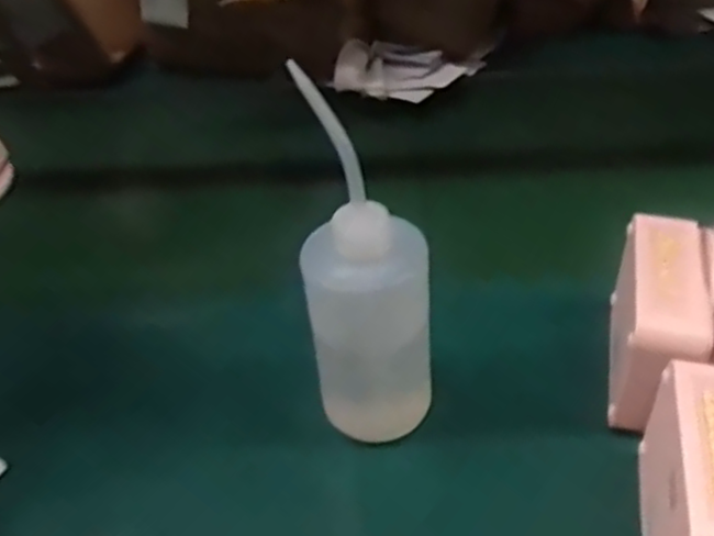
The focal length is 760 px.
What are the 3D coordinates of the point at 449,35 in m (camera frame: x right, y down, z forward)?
(0.113, -0.282, 0.926)

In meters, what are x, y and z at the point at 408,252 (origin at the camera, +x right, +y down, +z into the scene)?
(0.029, -0.009, 0.433)

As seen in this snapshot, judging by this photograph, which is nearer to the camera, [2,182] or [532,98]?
[2,182]

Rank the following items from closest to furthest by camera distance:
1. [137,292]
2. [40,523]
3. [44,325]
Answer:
[40,523] < [44,325] < [137,292]

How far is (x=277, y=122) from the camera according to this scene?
861 millimetres

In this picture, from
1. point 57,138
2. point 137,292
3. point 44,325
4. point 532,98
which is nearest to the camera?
point 44,325

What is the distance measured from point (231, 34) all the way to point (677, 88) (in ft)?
1.835

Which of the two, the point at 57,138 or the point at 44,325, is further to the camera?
the point at 57,138

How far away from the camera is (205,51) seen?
2.867ft

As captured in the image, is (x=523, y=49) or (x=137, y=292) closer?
(x=137, y=292)

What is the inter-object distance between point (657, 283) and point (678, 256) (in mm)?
31

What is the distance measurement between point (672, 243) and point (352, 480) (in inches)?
10.47

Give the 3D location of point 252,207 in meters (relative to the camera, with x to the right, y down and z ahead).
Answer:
(-0.119, -0.069, 0.861)

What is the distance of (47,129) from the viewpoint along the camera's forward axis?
1.009m

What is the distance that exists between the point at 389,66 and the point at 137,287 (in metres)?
0.394

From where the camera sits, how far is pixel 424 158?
0.871 metres

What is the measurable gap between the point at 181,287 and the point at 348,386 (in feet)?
1.302

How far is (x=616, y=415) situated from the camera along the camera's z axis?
0.495 metres

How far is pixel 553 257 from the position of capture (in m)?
0.774

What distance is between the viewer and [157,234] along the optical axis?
81.0 centimetres

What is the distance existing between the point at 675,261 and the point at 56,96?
78.8 centimetres

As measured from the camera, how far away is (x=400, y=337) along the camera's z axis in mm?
454

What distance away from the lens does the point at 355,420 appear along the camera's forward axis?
1.634 feet
